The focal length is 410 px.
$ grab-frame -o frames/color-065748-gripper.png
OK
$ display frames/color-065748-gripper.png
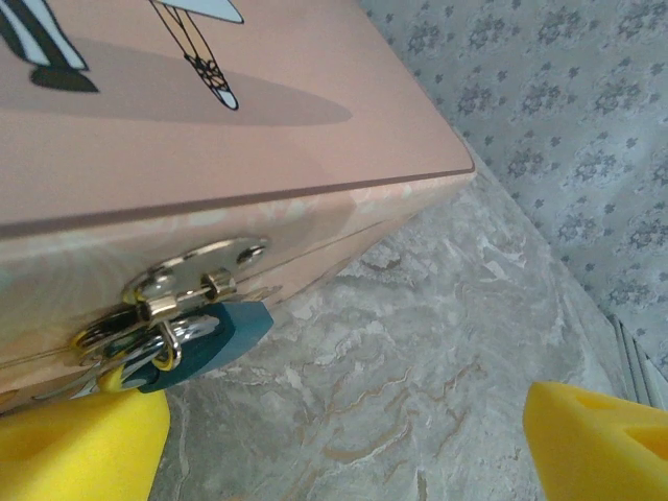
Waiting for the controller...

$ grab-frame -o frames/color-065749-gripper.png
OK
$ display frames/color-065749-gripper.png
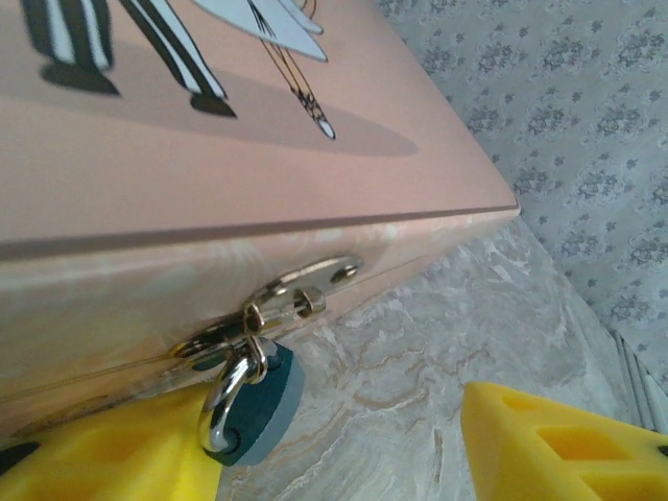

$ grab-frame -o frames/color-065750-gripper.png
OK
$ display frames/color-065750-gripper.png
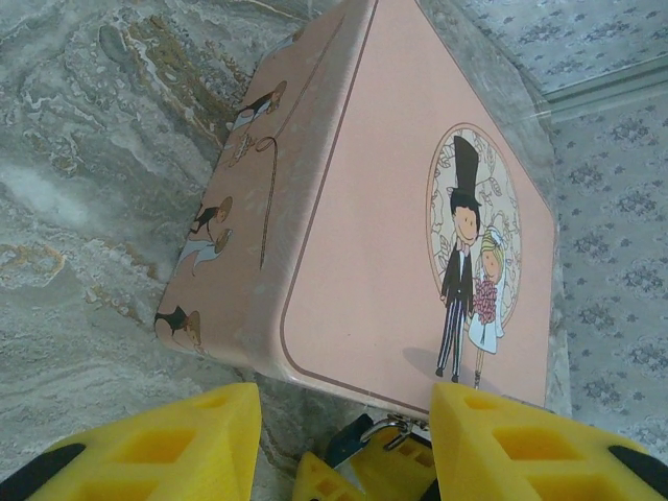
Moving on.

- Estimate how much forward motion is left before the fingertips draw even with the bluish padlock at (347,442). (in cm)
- 9.8 cm
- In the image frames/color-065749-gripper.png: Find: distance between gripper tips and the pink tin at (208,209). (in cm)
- 6.6 cm
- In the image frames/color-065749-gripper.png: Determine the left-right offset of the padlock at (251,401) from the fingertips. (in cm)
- left by 1.7 cm
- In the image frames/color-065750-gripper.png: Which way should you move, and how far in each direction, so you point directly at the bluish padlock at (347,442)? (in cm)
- right by 0.2 cm / down by 13.1 cm
